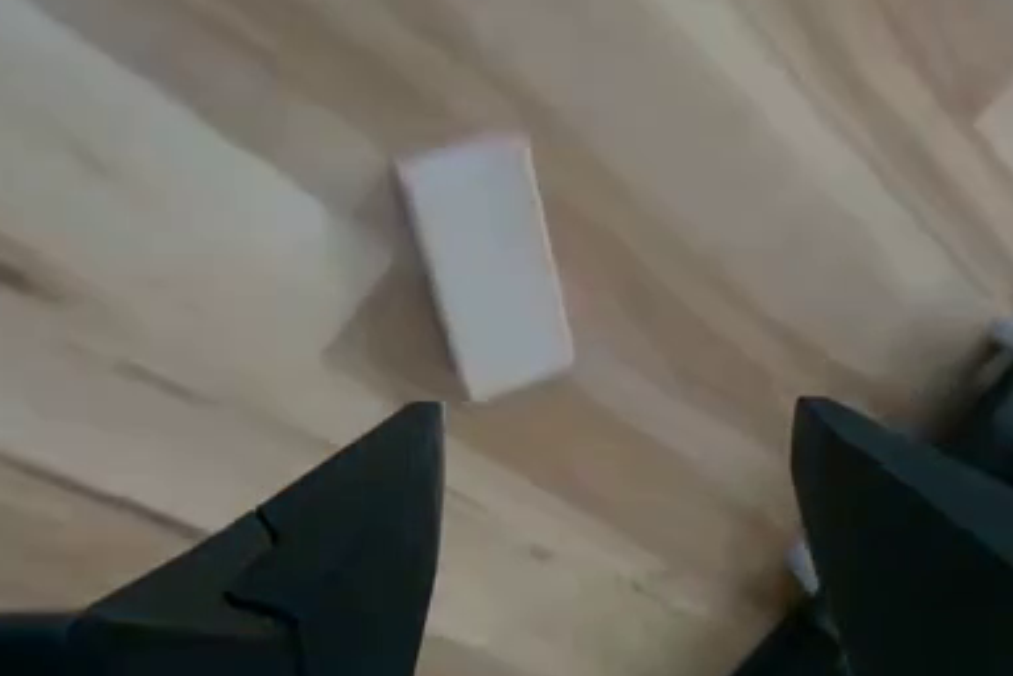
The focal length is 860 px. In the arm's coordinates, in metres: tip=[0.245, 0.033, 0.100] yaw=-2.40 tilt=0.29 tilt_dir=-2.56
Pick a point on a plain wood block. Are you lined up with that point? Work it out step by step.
Plain wood block: pixel (468, 183)
Going straight down, the gripper lands at: (467, 197)
Error right in the image ≈ 0.001 m
Error up in the image ≈ 0.002 m
Image right, in the arm's axes = (cos(yaw), sin(yaw)) = (cos(-2.40), sin(-2.40)) = (-0.737, -0.675)
Image up, in the arm's axes = (-sin(yaw), cos(yaw)) = (0.675, -0.737)
Move = error right × image right + error up × image up = 0.001 × (-0.737, -0.675) + 0.002 × (0.675, -0.737) = (0.001, -0.002) m
New position = tip + move = (0.245, 0.033) + (0.001, -0.002) = (0.246, 0.031) m
Distance to move = √(0.001² + (-0.002)²) = 0.002 m
Lined up (within 0.02 m)? 0.002 < 0.02, so yes
